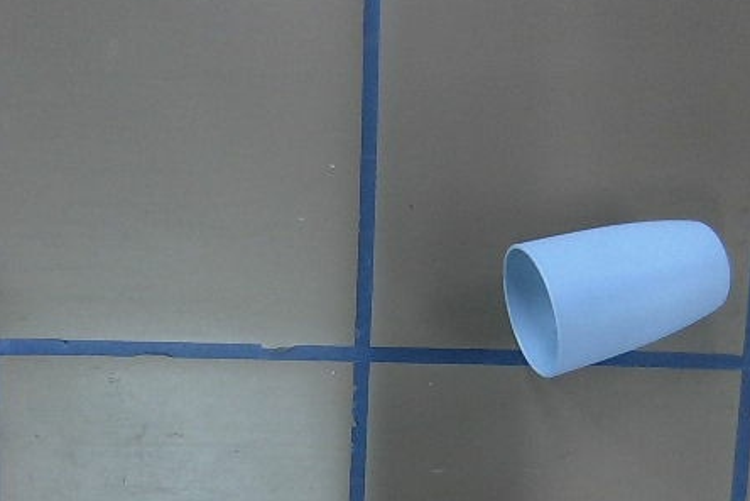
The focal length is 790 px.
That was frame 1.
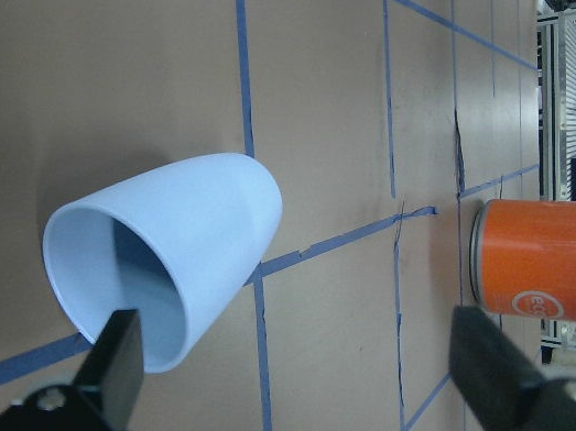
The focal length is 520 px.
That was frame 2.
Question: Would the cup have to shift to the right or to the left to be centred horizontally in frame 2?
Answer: right

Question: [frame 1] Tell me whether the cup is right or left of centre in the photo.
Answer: right

